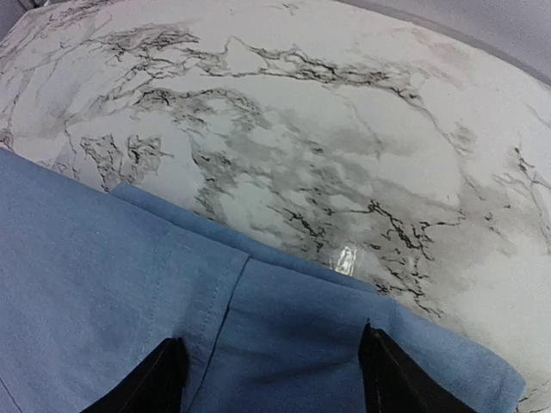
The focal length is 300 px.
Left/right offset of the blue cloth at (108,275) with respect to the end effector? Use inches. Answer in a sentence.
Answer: The sideways correction needed to align the end effector with the blue cloth at (108,275) is 2.7 inches left.
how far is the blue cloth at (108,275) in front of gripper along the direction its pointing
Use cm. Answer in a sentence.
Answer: Counting only the direction the gripper points, the blue cloth at (108,275) is ahead of the jaw tips by 2.6 centimetres.
